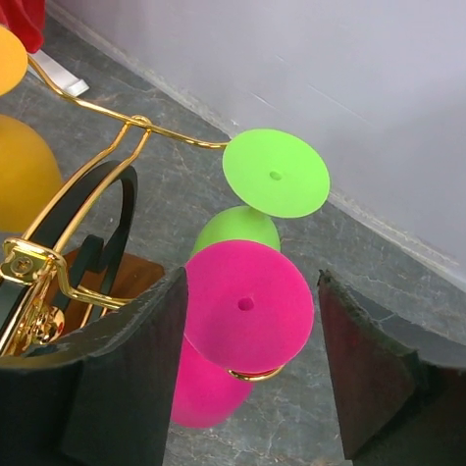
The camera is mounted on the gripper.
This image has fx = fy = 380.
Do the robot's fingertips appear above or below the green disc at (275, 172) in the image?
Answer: below
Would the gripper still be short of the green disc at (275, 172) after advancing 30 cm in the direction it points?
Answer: no
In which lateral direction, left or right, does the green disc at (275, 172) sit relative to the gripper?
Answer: right
